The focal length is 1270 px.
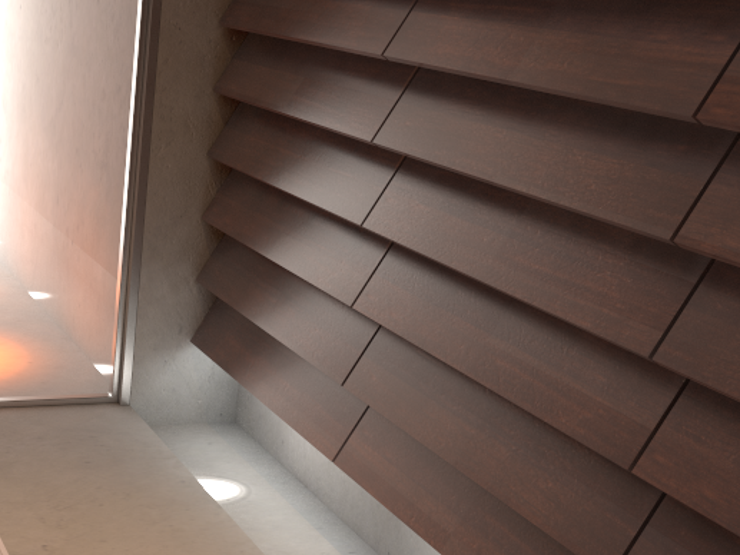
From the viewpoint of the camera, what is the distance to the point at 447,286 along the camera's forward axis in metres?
2.67

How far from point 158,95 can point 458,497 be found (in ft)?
5.19

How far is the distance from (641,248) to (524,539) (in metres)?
0.62

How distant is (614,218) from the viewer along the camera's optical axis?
2100 mm

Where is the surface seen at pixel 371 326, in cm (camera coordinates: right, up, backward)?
(0, -12, -297)

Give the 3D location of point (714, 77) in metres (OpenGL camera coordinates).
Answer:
(0.52, 0.30, -1.95)

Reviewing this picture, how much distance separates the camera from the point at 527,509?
231 centimetres

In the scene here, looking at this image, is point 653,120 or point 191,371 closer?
point 653,120

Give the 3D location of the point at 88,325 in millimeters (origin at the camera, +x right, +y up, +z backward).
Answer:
(-828, -141, -3682)

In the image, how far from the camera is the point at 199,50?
3.61m

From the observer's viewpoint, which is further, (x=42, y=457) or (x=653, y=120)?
(x=42, y=457)

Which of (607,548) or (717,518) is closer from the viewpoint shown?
(717,518)

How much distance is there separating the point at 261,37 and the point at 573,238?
5.11 ft

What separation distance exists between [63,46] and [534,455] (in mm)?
1846

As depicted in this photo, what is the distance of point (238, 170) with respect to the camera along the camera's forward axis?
12.1ft

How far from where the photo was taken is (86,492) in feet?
10.2

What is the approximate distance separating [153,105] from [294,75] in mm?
512

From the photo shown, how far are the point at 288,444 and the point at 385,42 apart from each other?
1316 millimetres

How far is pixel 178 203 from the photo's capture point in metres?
3.69

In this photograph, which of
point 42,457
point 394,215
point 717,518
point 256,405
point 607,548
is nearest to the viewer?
point 717,518

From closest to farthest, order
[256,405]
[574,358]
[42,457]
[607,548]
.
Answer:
[607,548] < [574,358] < [42,457] < [256,405]

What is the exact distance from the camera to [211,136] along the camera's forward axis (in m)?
3.69

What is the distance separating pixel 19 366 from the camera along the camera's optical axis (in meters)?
3.62
